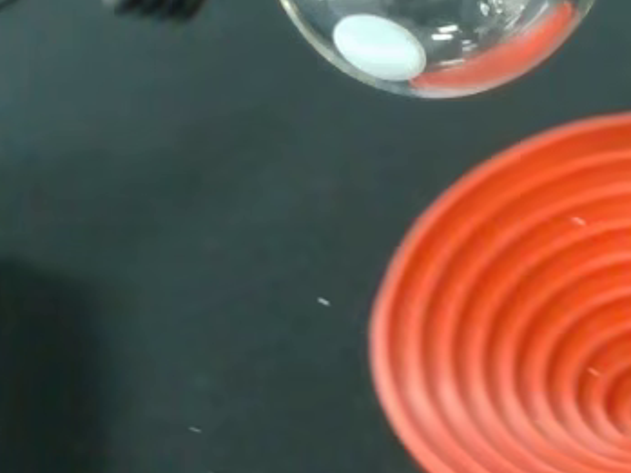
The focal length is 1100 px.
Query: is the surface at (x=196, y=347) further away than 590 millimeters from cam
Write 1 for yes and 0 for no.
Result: 0
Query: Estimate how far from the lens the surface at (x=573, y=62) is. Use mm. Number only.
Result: 329
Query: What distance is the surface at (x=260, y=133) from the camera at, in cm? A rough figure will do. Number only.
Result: 36
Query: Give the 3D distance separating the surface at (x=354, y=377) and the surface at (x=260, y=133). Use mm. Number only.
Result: 110
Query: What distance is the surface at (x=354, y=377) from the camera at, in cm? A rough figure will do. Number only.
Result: 28
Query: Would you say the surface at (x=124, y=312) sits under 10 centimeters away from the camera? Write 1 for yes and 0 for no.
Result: 0
